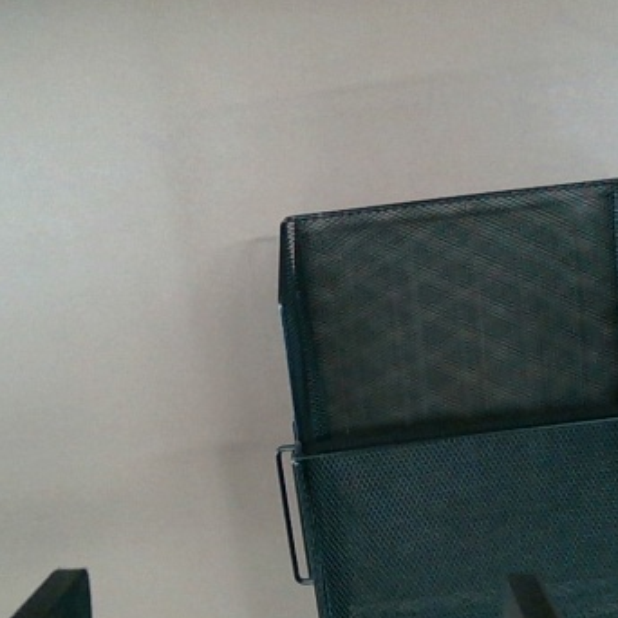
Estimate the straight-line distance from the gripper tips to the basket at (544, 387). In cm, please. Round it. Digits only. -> 42
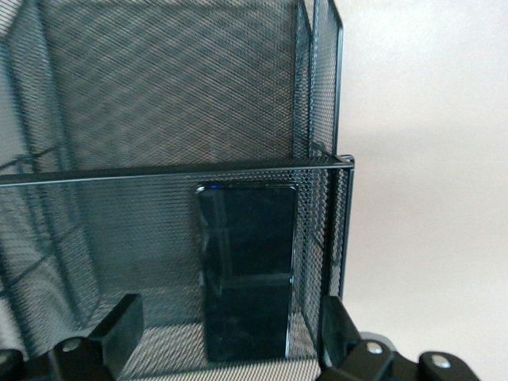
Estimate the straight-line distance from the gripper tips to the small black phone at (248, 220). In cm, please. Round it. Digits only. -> 7
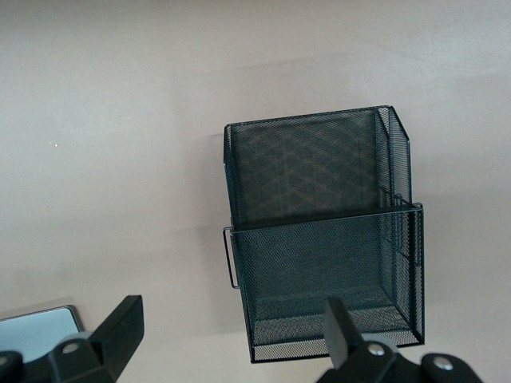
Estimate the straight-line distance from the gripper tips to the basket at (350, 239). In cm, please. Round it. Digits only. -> 42
